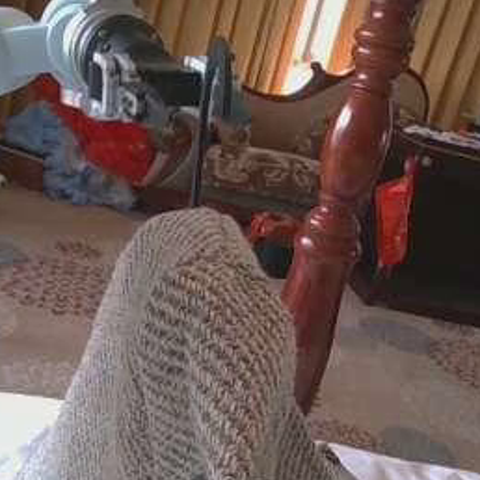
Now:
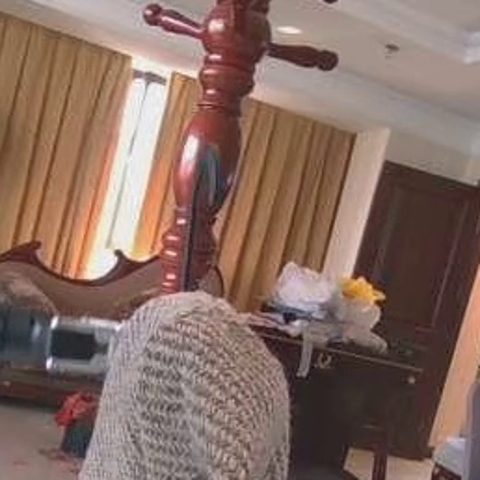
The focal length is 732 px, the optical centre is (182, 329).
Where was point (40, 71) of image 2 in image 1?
out of view
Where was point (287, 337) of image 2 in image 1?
out of view
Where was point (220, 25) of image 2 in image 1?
out of view
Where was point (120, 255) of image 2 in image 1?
[317, 69]
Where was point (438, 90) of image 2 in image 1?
out of view
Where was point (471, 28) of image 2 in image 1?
out of view
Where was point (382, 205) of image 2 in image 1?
out of view
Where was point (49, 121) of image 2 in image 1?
out of view
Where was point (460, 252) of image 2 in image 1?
out of view
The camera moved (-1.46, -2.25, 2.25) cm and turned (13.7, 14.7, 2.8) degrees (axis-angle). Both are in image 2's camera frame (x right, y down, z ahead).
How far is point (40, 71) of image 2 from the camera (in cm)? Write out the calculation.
Match in image 1: out of view, so can't triangulate
Estimated depth ≈ 504.5 cm
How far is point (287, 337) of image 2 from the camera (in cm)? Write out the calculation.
Match in image 1: out of view, so can't triangulate
Estimated depth ≈ 355.2 cm
